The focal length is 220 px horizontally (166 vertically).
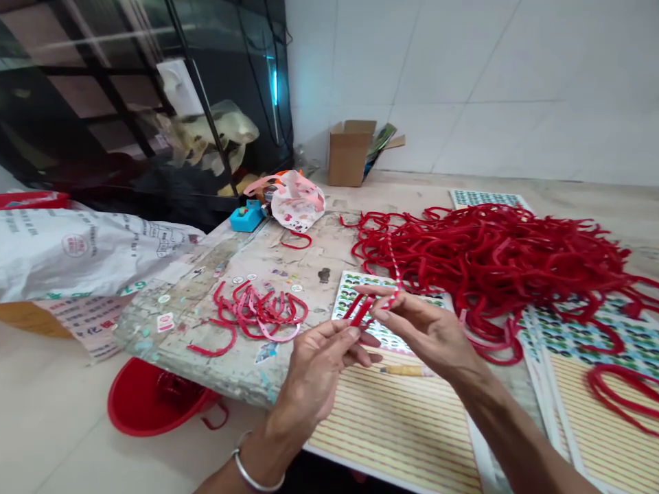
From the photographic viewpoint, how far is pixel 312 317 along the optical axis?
44.1cm

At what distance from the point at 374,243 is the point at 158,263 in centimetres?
81.0

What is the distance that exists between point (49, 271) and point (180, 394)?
0.724m

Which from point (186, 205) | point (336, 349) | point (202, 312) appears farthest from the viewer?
point (186, 205)

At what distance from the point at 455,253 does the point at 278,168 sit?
2.790ft

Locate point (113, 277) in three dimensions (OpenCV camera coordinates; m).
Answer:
(-0.748, 0.142, 0.631)

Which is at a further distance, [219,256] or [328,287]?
[219,256]

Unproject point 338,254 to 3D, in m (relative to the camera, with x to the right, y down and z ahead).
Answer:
(0.020, 0.026, 0.601)

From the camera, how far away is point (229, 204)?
3.070ft

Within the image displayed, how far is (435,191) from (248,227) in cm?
76.7

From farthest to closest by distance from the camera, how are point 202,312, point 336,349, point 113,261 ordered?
1. point 113,261
2. point 202,312
3. point 336,349

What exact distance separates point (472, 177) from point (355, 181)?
536mm

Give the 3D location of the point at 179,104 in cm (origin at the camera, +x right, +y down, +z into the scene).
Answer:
(-33.9, -43.1, 43.1)

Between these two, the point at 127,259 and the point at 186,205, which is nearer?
the point at 127,259

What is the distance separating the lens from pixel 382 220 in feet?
2.430

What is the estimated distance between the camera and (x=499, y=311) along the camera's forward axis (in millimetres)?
474

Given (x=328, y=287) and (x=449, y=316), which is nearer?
(x=449, y=316)

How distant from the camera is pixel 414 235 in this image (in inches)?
21.17

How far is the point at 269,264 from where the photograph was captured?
556 millimetres

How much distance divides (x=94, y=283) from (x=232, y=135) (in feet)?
2.527

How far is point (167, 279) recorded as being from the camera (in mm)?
486

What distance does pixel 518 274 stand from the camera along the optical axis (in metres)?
0.425

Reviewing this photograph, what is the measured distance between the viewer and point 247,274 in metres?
0.517
